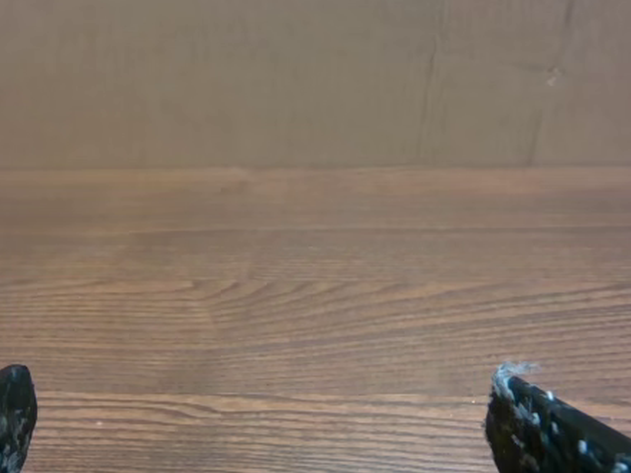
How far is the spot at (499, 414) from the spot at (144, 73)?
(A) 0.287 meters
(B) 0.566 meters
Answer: (B) 0.566 meters
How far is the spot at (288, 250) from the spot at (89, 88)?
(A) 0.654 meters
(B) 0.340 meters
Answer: (B) 0.340 meters
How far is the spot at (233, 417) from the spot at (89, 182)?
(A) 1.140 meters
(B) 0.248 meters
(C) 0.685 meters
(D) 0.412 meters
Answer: (D) 0.412 meters
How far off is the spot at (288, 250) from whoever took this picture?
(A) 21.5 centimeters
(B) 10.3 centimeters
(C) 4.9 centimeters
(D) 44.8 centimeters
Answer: (D) 44.8 centimeters
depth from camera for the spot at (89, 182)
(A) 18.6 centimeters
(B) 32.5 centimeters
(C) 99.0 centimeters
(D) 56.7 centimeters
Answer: (D) 56.7 centimeters
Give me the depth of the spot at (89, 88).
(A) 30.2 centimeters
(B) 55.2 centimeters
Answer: (B) 55.2 centimeters
